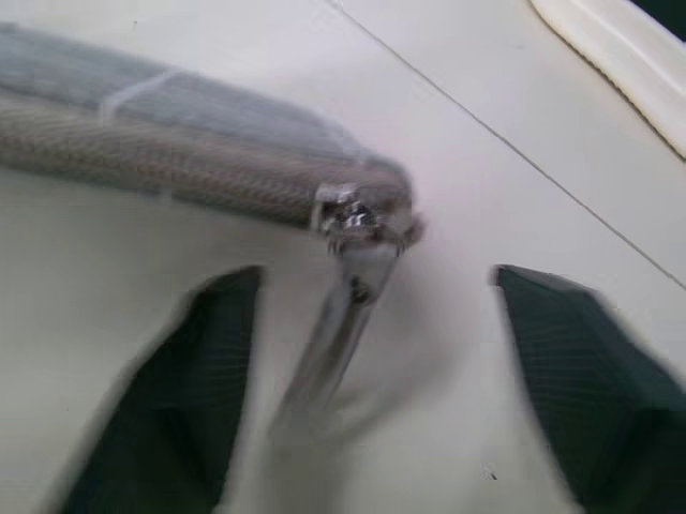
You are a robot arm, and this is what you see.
Query: How much distance lies between the spot at [493, 144] and the spot at [424, 391], point to point? Give it in cm. Round it. Number only.
Result: 13
Query: How much distance lies between the spot at [644, 139] and the spot at [411, 366], point to point? Give it in cm. Round it. Number only.
Result: 22
Query: How much distance lies between the spot at [397, 434] and the spot at [508, 147], point to point? Give it in cm. Round it. Number only.
Result: 15
Query: The spot at [424, 391] vs the spot at [644, 139]: is the first one nearer the camera?
Result: Yes.
Query: What's the distance from my viewpoint to the spot at [397, 434]? Give it in cm. Round it. Number only.
Result: 11
